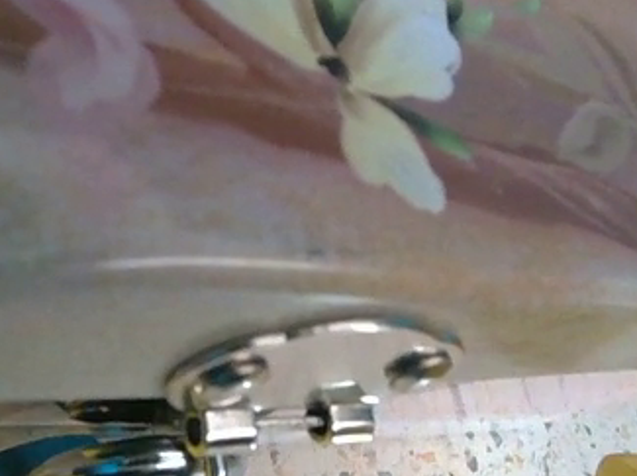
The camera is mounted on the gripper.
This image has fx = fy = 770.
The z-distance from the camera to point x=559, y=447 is 7 in.
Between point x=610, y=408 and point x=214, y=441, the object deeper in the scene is point x=610, y=408.
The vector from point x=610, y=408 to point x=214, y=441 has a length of 6 in.
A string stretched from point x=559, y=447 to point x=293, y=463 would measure 3 in.
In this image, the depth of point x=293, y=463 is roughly 5 in.
